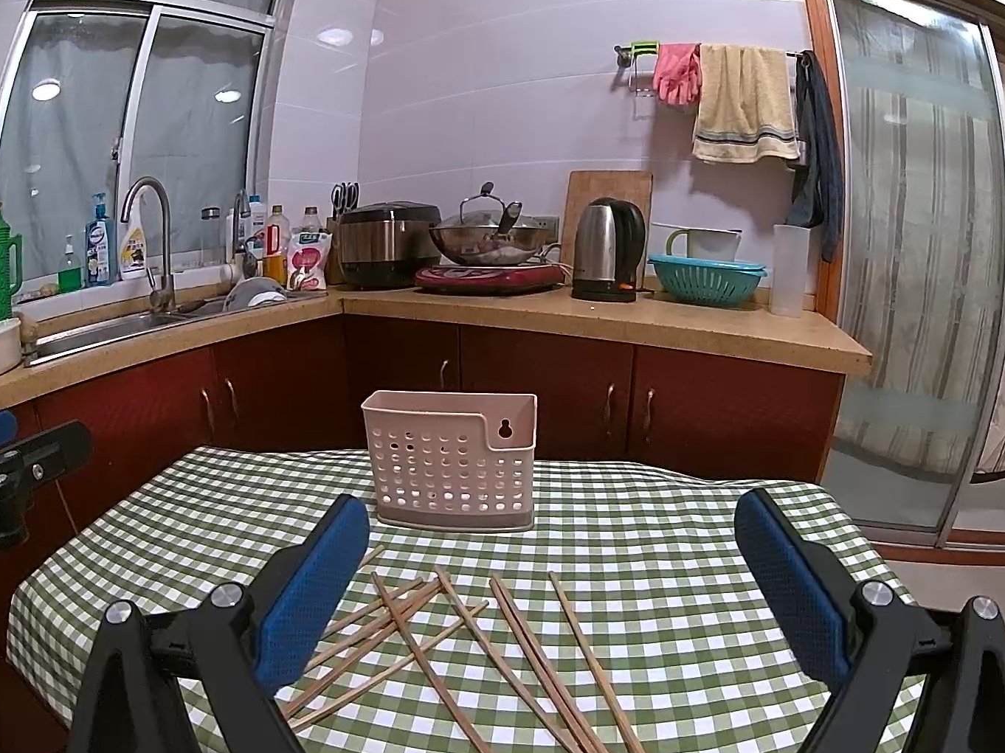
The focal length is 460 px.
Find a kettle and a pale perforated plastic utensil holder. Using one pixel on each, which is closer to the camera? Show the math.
Kettle: pixel (610, 235), depth ≈ 95.4 cm
Pale perforated plastic utensil holder: pixel (450, 459), depth ≈ 46.2 cm
Depths: 46.2 < 95.4
Closer: pale perforated plastic utensil holder
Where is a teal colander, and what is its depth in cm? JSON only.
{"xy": [688, 279], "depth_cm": 99.0}
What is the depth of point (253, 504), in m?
0.486
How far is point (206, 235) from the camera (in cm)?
115.4
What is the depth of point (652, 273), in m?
1.271
